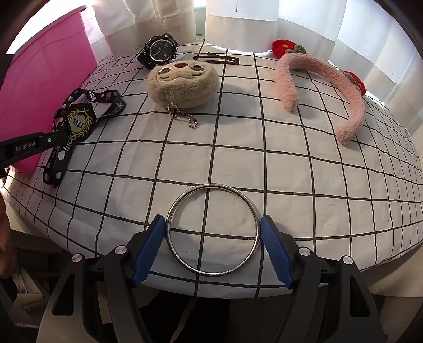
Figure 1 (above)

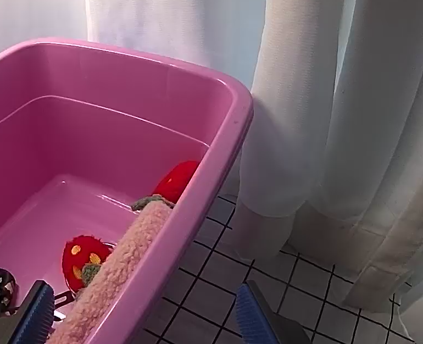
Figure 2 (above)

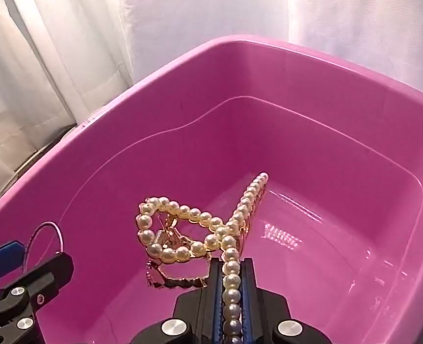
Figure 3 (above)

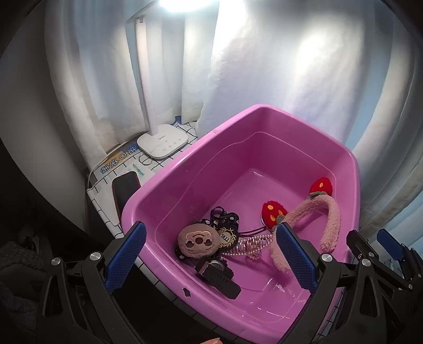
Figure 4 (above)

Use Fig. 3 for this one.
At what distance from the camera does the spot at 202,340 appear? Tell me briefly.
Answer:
Looks like 73 mm.
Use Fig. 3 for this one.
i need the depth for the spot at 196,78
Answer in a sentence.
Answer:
The depth is 273 mm.
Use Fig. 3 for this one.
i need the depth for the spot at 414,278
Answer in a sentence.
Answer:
I'd estimate 106 mm.
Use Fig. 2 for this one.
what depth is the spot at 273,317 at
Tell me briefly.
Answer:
Maybe 95 mm.
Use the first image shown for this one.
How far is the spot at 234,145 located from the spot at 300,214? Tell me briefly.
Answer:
Looks like 85 mm.
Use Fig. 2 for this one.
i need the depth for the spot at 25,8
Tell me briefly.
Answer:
Around 314 mm.
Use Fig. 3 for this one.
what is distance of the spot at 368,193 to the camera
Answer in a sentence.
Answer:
I'd estimate 259 mm.
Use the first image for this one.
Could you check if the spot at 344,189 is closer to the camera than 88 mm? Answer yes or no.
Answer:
No.
